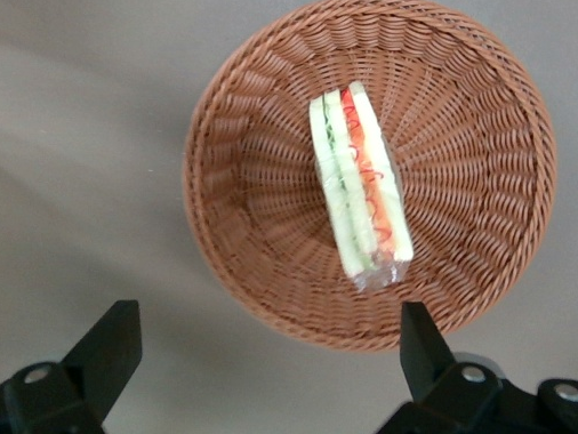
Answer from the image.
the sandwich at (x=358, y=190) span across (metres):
0.051
